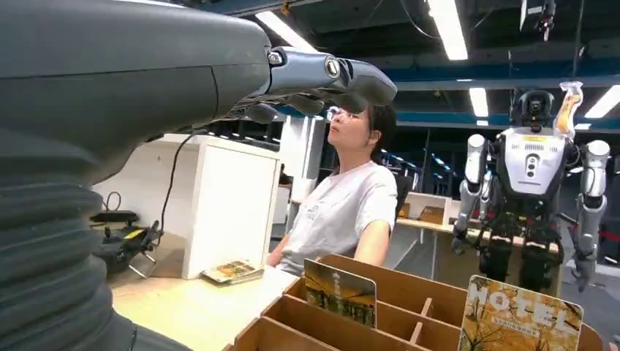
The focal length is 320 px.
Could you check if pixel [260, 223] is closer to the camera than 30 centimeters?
Nope.
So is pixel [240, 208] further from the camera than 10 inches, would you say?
Yep.
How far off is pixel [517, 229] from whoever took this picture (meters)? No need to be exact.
It's about 1.88 meters away.
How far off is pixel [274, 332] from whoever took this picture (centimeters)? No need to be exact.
Estimated at 22 centimeters.
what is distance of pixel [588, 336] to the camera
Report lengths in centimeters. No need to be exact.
I'd say 19 centimeters.
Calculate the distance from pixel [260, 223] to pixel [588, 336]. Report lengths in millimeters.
558 millimeters
